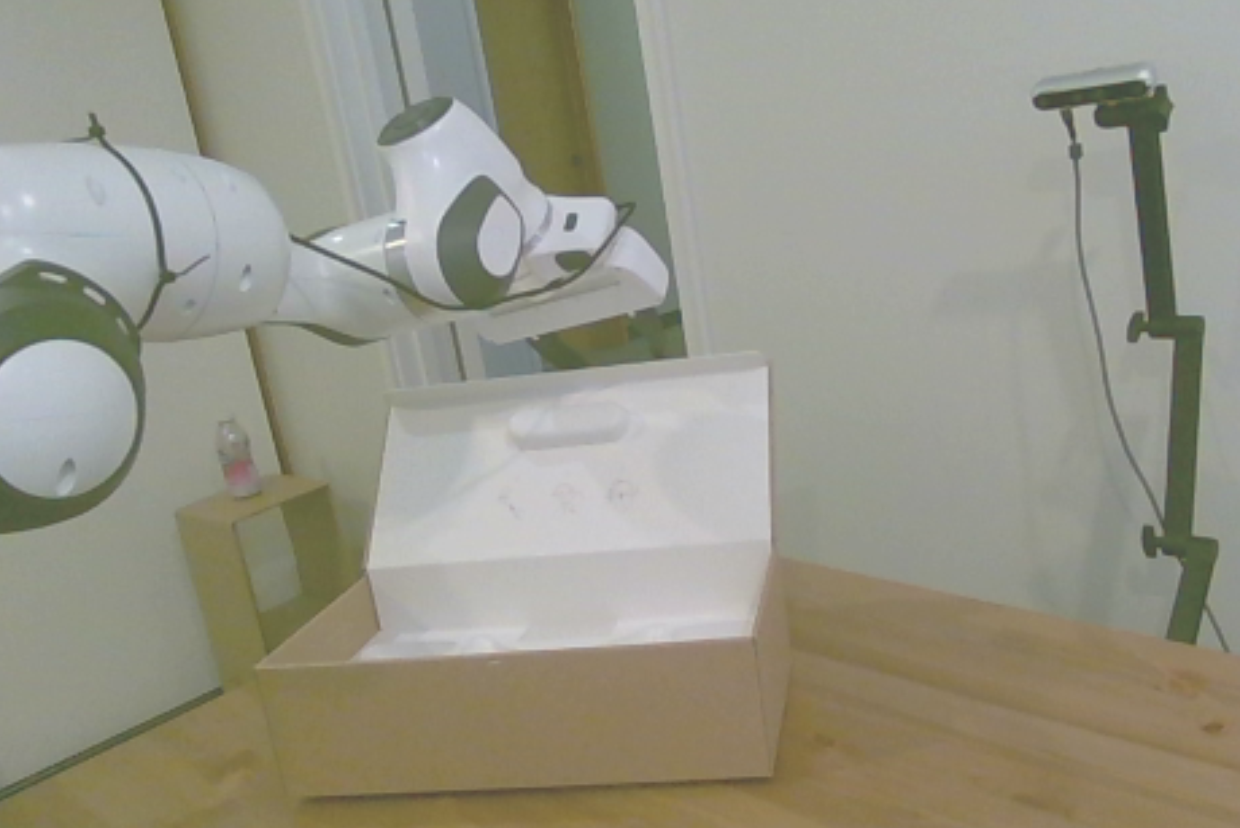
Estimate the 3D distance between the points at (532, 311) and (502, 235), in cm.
17.4
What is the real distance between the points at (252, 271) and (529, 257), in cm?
31.7
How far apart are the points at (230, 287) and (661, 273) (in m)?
0.42
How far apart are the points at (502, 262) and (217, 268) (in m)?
0.26
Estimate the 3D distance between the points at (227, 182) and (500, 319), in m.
0.41
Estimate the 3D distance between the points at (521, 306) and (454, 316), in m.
0.17
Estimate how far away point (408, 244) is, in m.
0.79
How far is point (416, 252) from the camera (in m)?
0.79
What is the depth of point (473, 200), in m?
0.81
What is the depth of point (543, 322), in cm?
100.3
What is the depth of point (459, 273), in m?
0.79
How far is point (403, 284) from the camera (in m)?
0.80
